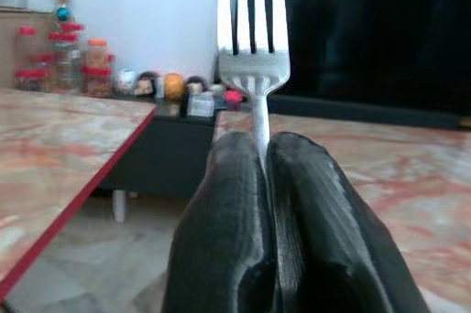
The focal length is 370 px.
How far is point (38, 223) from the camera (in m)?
0.38
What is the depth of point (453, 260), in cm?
38.5
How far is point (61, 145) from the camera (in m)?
0.59
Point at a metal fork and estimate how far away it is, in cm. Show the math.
Location: (257, 72)
Edges: (219, 65), (289, 60)
Span in pixels = sqrt((289 - 219)**2 + (65 - 60)**2) = 70 px
Physical span ~ 2.3 cm
Distance = focal length * physical span / span in pixels = 370 * 2.3 / 70 = 12.2 cm
